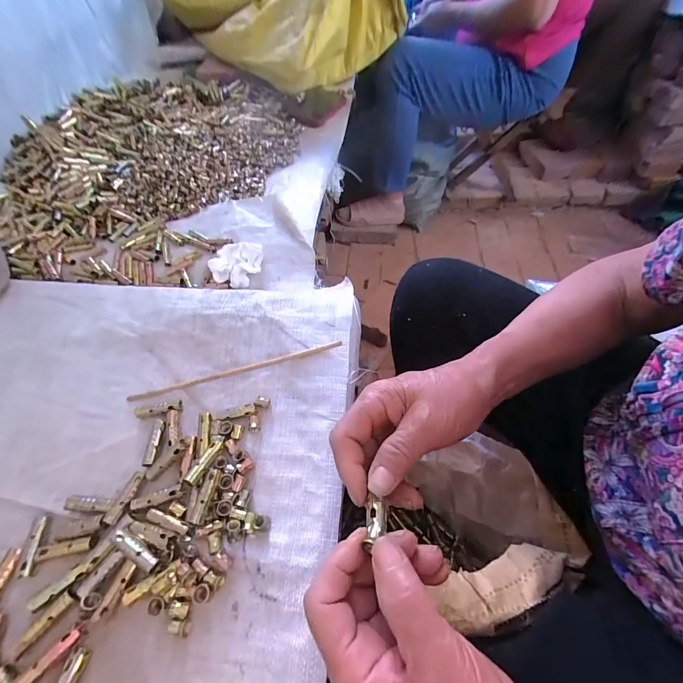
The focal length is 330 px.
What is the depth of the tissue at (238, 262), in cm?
42.6
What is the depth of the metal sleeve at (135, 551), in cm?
24.2
